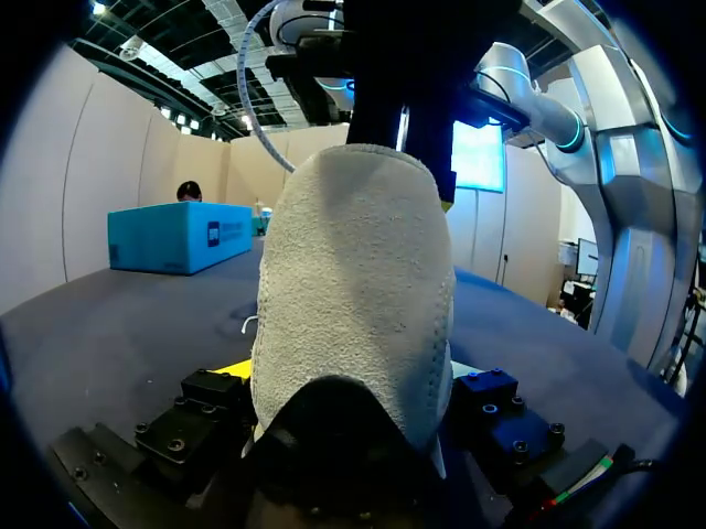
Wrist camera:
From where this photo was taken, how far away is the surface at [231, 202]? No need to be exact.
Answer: It's 8 feet away.
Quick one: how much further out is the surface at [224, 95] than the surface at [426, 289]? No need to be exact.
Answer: 11 feet.
